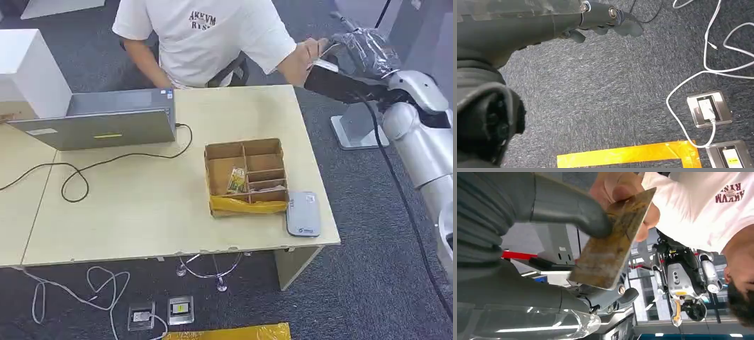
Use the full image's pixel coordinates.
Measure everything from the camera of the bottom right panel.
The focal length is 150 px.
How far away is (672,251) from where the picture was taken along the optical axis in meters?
1.727

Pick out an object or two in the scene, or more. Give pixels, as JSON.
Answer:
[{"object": "worn brownish card", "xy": [611, 245]}]

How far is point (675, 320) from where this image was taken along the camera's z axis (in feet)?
5.117
